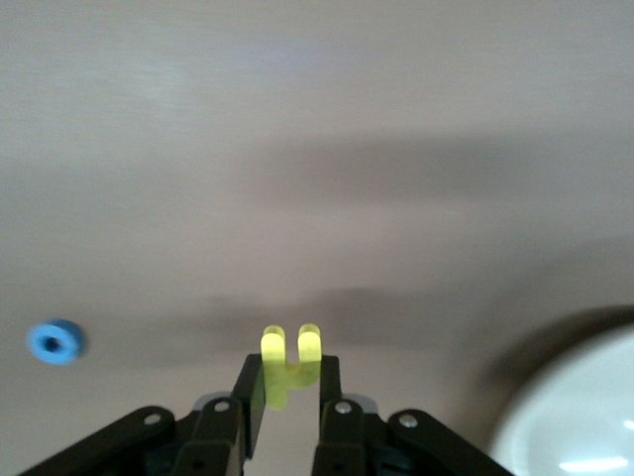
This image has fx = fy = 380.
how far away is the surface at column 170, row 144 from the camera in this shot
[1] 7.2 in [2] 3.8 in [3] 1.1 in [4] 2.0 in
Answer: [1]
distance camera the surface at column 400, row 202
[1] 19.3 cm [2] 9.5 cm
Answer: [1]
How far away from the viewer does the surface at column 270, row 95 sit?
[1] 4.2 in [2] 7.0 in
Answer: [2]
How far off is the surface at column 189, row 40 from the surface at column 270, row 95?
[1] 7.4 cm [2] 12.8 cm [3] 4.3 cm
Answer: [3]
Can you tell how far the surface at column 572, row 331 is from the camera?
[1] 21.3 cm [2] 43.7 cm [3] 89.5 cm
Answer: [1]
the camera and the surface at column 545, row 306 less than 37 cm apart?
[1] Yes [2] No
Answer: [1]
